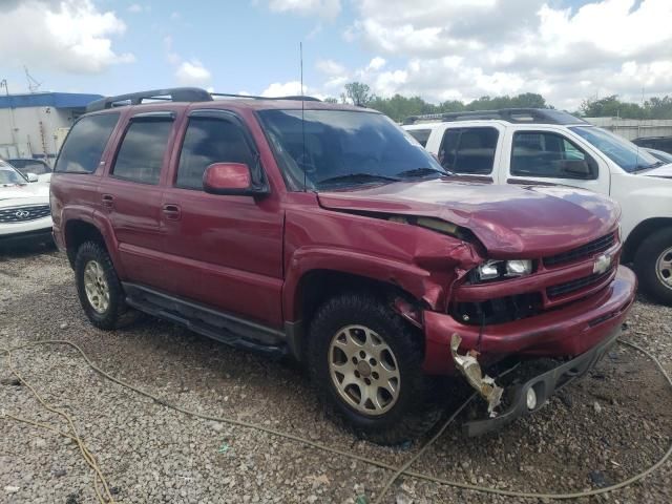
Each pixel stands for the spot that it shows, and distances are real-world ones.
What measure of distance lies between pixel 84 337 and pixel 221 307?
1.90 meters

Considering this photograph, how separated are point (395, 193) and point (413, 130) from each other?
15.2 feet

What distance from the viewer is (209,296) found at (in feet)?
12.7

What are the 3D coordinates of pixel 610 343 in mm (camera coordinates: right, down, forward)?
(1484, 496, 3039)

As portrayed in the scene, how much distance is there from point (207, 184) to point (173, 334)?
2186 millimetres

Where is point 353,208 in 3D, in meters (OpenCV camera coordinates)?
(0.09, -0.23, 2.97)

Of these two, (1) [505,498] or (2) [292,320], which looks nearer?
(1) [505,498]

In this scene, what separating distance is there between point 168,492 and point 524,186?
2720 mm

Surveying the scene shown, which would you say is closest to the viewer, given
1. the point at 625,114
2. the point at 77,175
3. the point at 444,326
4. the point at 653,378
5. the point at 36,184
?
the point at 444,326

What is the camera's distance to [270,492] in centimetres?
277

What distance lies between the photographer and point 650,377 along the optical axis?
3816 mm

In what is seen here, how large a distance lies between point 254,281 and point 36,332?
2.87 m

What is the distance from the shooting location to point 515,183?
390 cm

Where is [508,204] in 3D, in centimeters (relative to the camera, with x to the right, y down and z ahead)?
(89, -25, 289)

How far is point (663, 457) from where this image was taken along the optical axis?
2.92 m

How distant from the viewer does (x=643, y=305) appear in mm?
5367

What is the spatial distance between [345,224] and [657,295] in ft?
12.9

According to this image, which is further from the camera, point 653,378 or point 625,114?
point 625,114

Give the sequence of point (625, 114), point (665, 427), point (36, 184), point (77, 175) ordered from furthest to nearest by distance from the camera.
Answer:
point (625, 114), point (36, 184), point (77, 175), point (665, 427)

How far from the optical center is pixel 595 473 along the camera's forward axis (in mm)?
2838

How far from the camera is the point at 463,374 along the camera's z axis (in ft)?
8.21

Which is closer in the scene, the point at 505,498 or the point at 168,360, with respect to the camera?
the point at 505,498

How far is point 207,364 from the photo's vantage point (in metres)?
4.29
